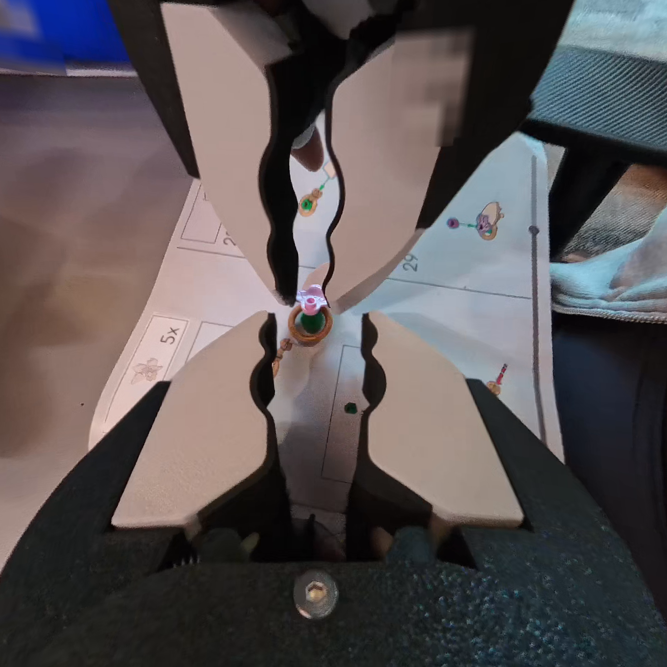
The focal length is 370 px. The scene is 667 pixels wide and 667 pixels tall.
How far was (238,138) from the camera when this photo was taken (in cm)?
9.5

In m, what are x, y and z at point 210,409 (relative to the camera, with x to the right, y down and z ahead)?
(-0.029, 0.018, 0.083)

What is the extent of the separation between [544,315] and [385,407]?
0.113 meters

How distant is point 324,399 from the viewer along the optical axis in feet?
0.487

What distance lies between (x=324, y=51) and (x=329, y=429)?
0.123 meters

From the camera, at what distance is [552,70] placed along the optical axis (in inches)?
11.84

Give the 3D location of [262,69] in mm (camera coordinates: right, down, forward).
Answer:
(-16, -59, 82)

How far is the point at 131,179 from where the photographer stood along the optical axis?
18.8 centimetres

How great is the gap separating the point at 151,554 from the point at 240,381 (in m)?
0.043

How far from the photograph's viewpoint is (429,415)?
3.28 inches

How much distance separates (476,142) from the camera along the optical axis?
0.081 m

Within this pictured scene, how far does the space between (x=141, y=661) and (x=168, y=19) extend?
0.378 ft

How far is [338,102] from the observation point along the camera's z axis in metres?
0.083

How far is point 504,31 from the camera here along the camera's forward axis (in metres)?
0.067

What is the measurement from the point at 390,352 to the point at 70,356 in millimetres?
140

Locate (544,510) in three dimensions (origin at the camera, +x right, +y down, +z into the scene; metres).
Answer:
(0.036, 0.031, 0.065)

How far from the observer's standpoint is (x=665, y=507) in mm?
160

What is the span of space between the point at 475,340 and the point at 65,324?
0.181m
